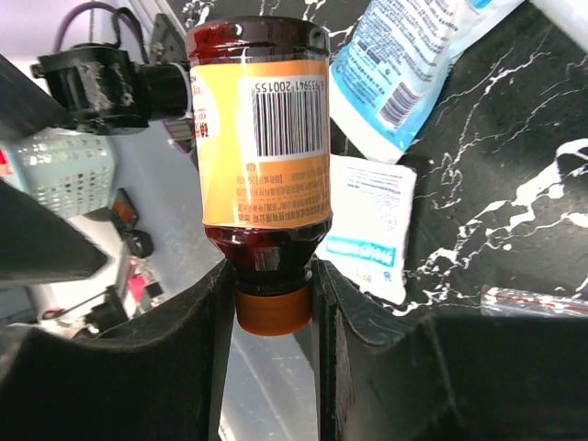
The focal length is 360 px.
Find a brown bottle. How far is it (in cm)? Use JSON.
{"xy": [260, 68], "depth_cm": 9.5}
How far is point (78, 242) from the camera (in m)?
0.15
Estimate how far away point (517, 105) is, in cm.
19.7
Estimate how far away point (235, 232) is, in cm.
10.8
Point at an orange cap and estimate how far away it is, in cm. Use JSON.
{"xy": [282, 314], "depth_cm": 12.0}
